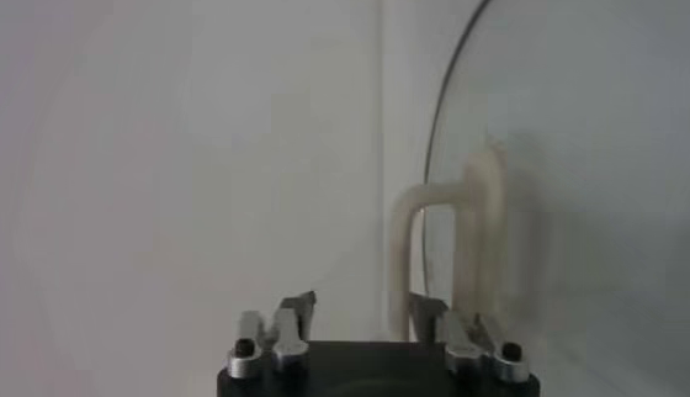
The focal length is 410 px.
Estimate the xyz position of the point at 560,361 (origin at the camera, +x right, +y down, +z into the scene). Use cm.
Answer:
(9.5, 7.2, 17.5)

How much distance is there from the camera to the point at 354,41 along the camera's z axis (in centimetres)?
46.2

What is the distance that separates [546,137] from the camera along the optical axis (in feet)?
0.553

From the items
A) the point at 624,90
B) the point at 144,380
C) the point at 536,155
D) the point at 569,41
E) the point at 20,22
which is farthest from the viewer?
the point at 144,380

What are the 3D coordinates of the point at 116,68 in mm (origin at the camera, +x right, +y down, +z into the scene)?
(-248, -141, 442)

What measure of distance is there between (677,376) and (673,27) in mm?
106

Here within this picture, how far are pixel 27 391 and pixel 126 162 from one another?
0.321 meters

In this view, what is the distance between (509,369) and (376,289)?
0.386m

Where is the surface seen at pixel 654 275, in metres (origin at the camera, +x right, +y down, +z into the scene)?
(0.101, 0.025, 0.128)

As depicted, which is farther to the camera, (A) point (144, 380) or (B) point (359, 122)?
(A) point (144, 380)

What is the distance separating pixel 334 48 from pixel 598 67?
357 millimetres

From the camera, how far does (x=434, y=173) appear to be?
0.287 m

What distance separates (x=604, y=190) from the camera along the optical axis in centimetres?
14.5

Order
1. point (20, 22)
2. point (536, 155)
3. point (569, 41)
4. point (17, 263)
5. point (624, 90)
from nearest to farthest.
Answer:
point (624, 90) < point (569, 41) < point (536, 155) < point (20, 22) < point (17, 263)

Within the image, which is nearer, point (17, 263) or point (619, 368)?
point (619, 368)

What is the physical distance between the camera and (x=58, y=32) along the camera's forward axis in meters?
0.428

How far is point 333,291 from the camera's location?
0.523 m

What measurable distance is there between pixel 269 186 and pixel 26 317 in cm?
33.1

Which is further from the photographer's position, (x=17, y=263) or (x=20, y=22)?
(x=17, y=263)

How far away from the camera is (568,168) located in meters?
0.159

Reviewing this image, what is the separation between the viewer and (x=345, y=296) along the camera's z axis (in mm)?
525

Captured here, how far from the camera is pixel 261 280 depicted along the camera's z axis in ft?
1.670

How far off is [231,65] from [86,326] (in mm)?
361
